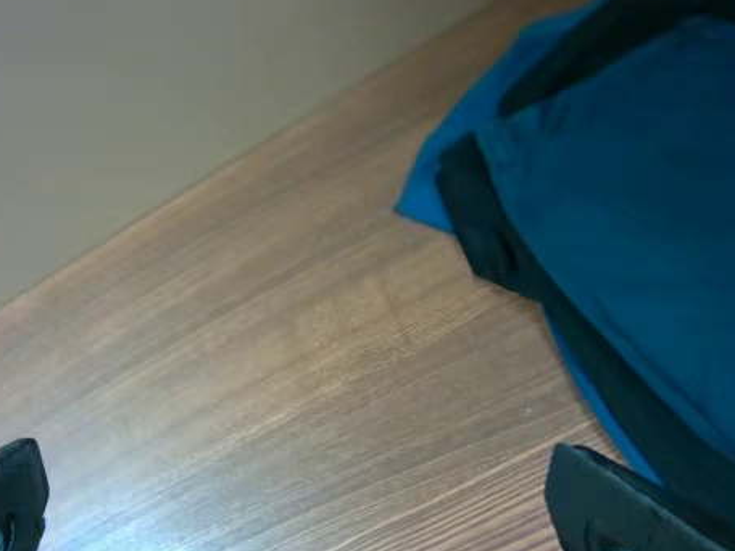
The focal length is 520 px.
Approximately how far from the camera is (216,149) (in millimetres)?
683

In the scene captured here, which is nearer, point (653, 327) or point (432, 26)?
point (653, 327)

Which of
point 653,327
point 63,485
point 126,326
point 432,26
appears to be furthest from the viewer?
point 432,26

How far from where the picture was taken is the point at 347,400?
1.593ft

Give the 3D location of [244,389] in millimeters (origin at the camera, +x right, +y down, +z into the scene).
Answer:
(-127, 116, 523)

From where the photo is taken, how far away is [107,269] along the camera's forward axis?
26.73 inches

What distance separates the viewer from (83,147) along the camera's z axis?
1.954ft

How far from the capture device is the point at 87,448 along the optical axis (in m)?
0.540

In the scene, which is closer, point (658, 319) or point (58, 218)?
point (658, 319)

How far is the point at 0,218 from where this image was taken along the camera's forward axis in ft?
2.005

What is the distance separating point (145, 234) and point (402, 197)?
359mm

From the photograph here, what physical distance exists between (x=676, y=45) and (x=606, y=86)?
65 millimetres

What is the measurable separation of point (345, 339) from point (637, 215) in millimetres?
277

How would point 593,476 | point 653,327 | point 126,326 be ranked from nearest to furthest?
point 593,476 → point 653,327 → point 126,326

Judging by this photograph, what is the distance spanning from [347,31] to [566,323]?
43.5 centimetres

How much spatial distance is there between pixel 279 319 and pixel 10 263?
41.5 cm

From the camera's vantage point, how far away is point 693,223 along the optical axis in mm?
445

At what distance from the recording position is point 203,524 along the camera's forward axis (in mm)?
461

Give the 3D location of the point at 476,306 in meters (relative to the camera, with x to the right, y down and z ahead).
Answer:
(0.099, 0.029, 0.499)

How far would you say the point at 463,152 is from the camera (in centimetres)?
54.5

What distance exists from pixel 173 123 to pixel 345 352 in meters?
0.362

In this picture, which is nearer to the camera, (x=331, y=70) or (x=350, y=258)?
(x=350, y=258)

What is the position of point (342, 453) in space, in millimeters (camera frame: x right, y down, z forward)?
(-23, 157, 460)
